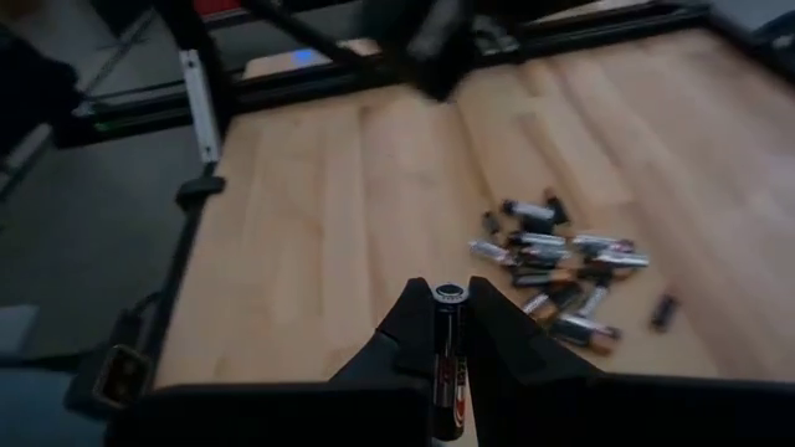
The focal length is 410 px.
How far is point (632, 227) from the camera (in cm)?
37.9
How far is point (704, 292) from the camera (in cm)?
32.8
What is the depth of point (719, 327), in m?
0.307
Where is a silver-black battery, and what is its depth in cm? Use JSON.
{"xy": [451, 296], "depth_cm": 9.3}
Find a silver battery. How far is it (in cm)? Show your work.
Position in the image: (485, 248)
Edges: (470, 242), (515, 262)
Span in the image = sqrt((515 - 470)^2 + (262 - 242)^2) = 49 px
True span ≈ 4.6 cm
Distance = focal length * true span / span in the image = 410 * 4.6 / 49 = 38.5 cm
